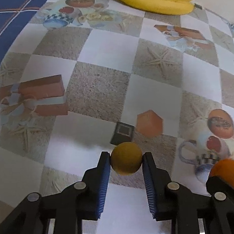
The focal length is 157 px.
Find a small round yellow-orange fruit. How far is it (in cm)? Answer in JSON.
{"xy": [126, 160], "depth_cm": 11.4}
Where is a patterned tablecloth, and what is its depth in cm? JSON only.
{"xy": [96, 88], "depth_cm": 16.9}
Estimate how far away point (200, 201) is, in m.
0.069
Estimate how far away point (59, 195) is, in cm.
7.1
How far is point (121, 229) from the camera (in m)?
0.130
